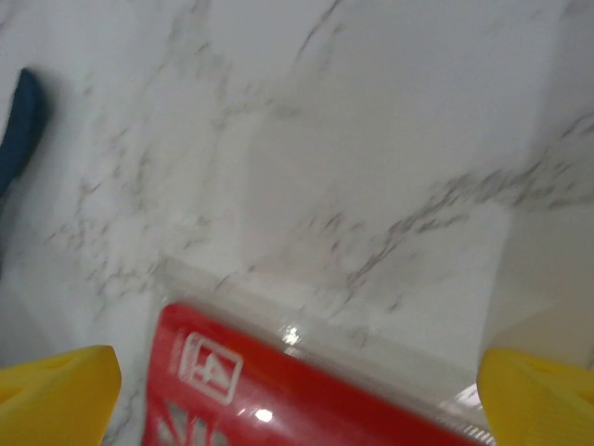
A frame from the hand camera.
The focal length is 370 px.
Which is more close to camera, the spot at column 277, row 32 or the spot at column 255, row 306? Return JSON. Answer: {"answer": "spot at column 277, row 32"}
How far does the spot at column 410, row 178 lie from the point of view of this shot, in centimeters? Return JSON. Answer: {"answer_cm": 9.2}
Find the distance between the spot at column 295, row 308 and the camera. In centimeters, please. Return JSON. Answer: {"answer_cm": 11.3}
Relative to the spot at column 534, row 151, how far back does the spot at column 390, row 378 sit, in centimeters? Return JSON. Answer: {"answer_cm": 2.4}
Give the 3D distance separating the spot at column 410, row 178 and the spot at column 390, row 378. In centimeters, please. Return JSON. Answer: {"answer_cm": 5.7}
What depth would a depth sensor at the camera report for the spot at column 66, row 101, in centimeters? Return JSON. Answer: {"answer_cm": 13.5}
